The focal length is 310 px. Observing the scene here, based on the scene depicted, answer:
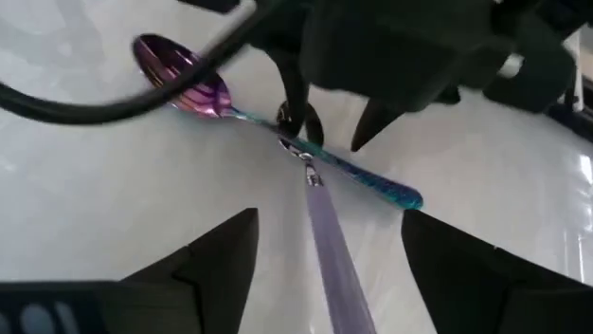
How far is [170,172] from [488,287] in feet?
0.537

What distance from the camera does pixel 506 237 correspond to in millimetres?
223

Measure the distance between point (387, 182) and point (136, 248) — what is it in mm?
154

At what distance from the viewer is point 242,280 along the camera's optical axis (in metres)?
0.087

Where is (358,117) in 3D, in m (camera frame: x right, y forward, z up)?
(0.048, 0.237, 0.038)

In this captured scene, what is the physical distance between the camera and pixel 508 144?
0.891 ft

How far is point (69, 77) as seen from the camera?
18.9 centimetres

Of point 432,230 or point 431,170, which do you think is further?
point 431,170

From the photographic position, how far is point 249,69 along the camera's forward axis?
0.752ft

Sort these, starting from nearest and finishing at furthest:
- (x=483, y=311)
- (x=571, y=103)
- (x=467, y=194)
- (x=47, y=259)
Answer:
(x=483, y=311)
(x=47, y=259)
(x=467, y=194)
(x=571, y=103)

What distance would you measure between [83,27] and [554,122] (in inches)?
16.59

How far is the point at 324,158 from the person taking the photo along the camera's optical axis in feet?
0.679

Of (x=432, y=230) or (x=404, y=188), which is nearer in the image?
(x=432, y=230)

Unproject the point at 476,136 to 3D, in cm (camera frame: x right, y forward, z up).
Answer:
(15.7, 26.4, 2.7)

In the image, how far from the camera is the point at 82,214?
6.18 inches

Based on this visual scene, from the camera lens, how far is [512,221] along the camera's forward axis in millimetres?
232

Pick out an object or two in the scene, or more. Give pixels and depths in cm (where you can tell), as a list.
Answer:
- lilac-handled spoon (322, 225)
- iridescent handle (354, 172): 20.7 cm

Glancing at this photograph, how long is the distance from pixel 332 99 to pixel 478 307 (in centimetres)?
19.2
